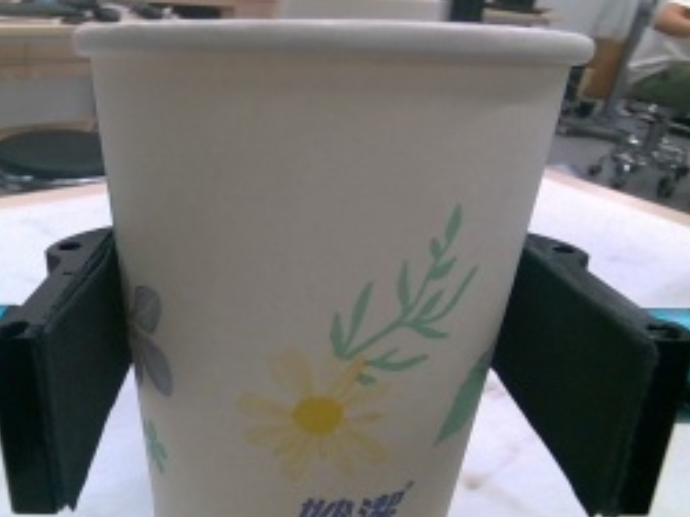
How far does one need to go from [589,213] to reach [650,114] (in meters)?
3.606

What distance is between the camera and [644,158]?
334.0 centimetres

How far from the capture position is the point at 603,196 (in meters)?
0.735

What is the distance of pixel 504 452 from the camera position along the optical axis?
27.8 centimetres

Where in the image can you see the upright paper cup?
[328,276]

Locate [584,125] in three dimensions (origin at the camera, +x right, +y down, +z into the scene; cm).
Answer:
(158.2, -89.8, 428.8)

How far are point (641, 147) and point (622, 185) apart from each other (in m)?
0.419

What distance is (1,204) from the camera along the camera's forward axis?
431 millimetres

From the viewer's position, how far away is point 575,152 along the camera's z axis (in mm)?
3674

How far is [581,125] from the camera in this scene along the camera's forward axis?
4.295m

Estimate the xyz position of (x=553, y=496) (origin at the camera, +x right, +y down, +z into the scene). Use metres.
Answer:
(0.085, 0.098, 0.260)

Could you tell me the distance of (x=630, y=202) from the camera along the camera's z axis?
742mm

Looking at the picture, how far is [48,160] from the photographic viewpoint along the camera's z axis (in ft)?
3.614

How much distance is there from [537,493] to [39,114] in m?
1.893
